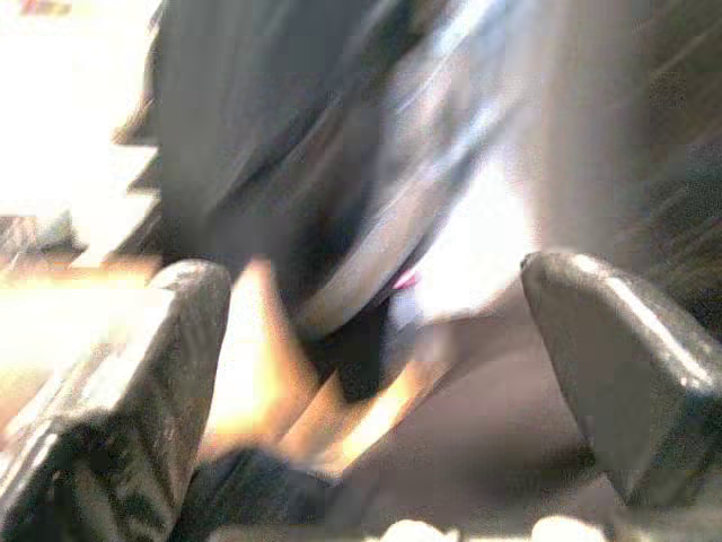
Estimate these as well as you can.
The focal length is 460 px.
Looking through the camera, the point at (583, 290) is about 8 cm away.
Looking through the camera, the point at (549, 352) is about 9 cm away.
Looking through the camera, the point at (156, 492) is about 6 cm away.
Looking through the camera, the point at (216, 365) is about 9 cm away.
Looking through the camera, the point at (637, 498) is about 7 cm away.
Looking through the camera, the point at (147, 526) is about 6 cm away.
